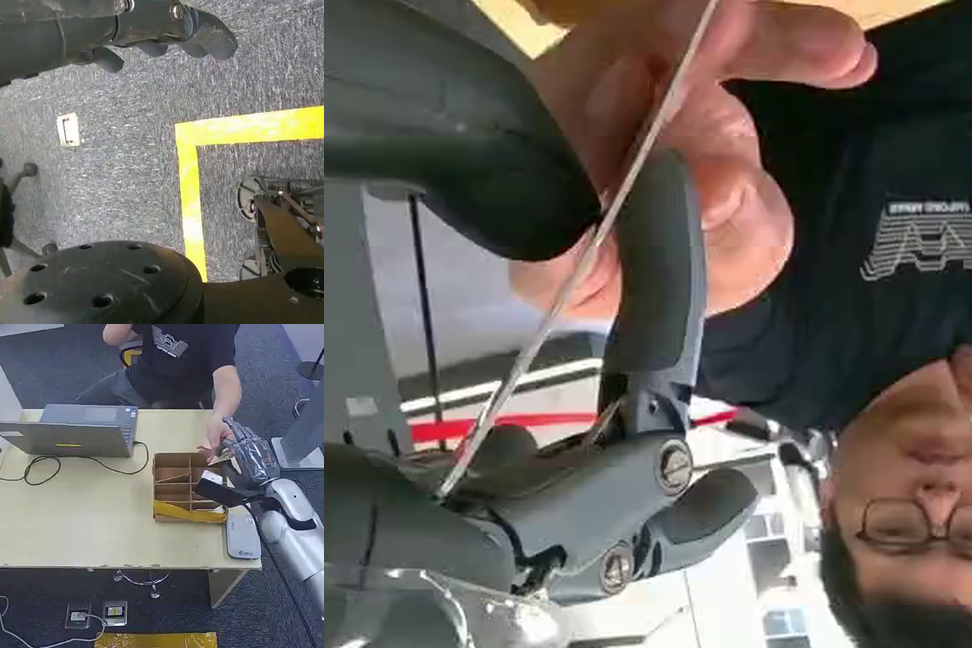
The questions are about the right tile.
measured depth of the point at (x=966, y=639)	77.6cm
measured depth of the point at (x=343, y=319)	119.8cm
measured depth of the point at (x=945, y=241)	84.7cm
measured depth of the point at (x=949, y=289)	84.6cm
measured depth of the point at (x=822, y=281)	81.0cm
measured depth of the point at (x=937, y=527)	80.0cm
